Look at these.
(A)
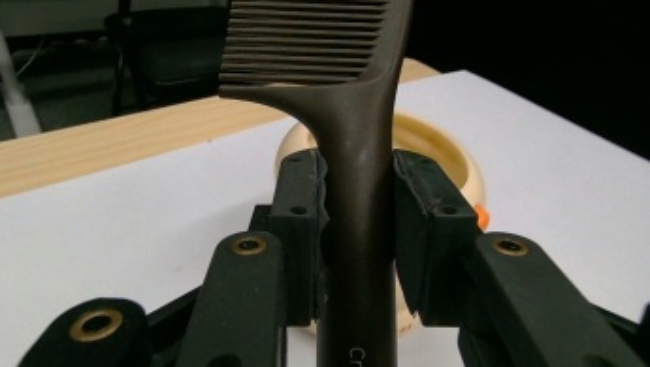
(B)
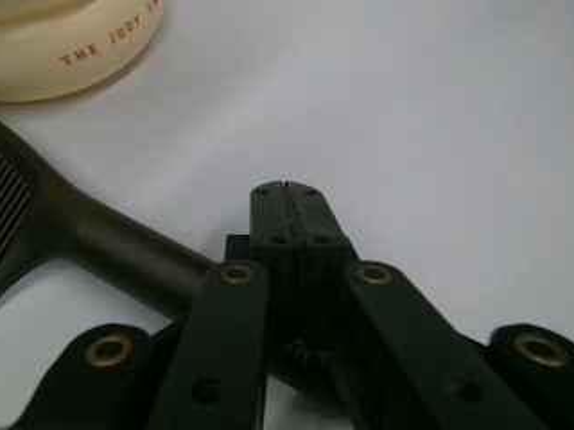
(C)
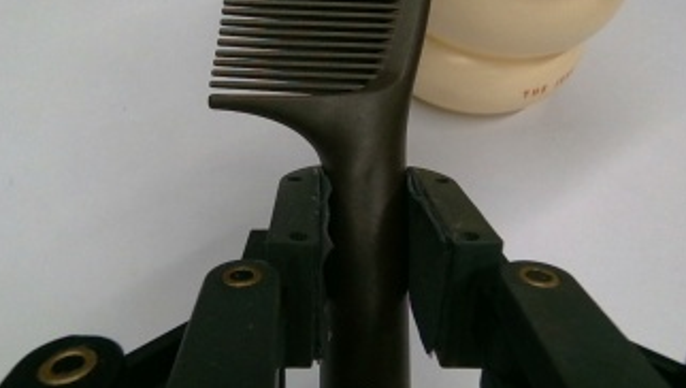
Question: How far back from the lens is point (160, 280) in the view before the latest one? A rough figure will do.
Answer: approx. 87 millimeters

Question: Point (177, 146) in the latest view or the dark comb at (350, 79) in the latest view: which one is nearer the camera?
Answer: the dark comb at (350, 79) in the latest view

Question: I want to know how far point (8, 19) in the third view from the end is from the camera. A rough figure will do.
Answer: approx. 1253 millimeters

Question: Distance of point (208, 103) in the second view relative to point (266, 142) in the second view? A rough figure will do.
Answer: approx. 28 millimeters

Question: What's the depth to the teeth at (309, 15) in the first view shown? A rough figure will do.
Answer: approx. 105 millimeters

